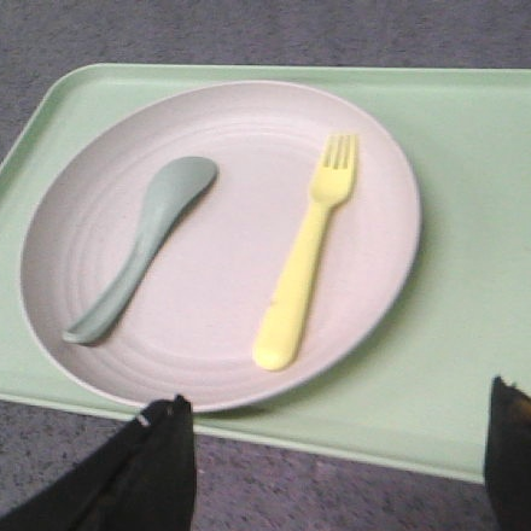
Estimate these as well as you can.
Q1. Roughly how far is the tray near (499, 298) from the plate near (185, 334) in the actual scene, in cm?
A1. roughly 16.8 centimetres

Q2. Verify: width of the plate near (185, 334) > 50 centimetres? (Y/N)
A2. N

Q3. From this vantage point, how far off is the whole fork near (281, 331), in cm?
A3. roughly 30.8 centimetres

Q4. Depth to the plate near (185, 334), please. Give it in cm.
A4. roughly 32.3 centimetres

